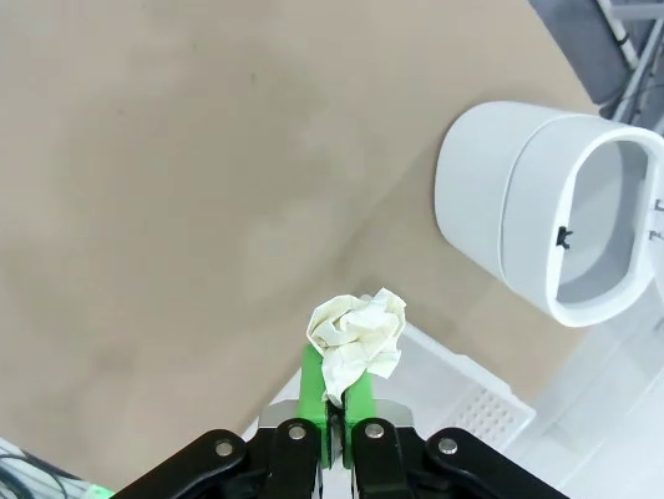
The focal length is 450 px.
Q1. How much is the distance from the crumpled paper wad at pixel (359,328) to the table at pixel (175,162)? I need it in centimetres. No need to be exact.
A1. About 21 centimetres, straight-line.

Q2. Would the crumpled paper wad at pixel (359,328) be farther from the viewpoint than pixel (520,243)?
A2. Nope.

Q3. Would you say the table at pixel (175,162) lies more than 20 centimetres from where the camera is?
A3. Yep.

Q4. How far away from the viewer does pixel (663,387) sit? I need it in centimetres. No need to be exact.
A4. The depth is 109 centimetres.

